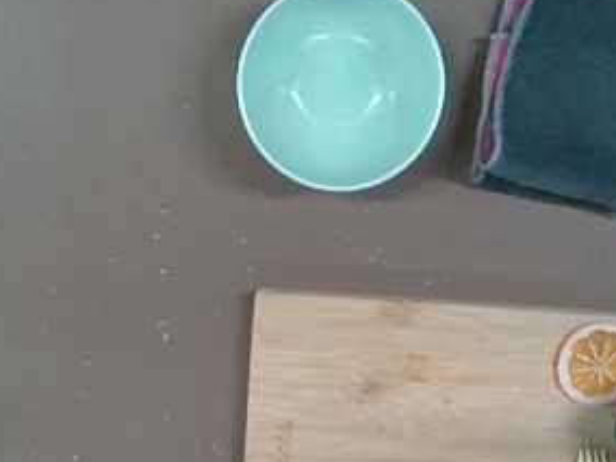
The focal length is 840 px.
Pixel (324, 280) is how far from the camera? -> 56.2 cm.
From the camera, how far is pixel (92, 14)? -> 53.6 cm.
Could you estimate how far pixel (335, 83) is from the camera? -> 53.0 cm.
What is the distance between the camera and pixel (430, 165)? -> 55.6 cm.
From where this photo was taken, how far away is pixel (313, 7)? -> 50.3 cm.
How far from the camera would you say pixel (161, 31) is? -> 53.9 cm.
